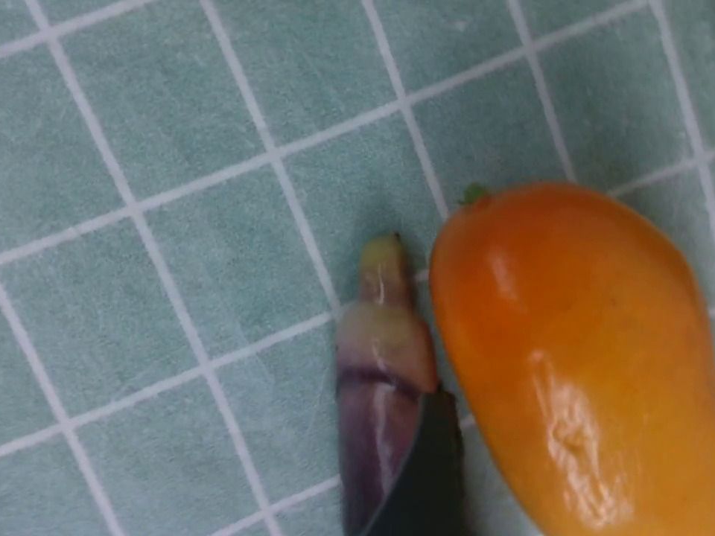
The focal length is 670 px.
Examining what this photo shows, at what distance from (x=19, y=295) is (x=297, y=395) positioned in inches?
3.07

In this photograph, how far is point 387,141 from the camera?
7.59 inches

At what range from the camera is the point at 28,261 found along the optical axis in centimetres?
17.6

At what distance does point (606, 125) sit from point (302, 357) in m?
0.115

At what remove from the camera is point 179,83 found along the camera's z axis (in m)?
0.180

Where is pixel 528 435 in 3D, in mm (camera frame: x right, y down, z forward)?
(40, 39, 156)

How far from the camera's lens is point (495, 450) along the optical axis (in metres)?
0.165

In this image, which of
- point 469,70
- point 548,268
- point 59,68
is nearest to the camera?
point 548,268

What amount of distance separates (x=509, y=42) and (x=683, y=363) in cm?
10.2

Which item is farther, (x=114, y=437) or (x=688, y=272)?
(x=114, y=437)

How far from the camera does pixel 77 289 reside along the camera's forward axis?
7.06 inches

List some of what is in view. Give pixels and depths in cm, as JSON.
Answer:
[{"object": "eggplant", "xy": [383, 372], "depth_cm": 16.9}, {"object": "mango", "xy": [568, 334], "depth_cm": 15.0}]

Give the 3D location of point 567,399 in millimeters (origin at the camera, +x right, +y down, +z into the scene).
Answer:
(47, 30, 152)

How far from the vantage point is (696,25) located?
20.6cm

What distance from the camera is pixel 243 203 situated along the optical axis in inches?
7.32

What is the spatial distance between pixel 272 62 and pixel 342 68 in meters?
0.019

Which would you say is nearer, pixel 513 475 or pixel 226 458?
pixel 513 475

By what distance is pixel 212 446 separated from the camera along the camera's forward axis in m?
0.190
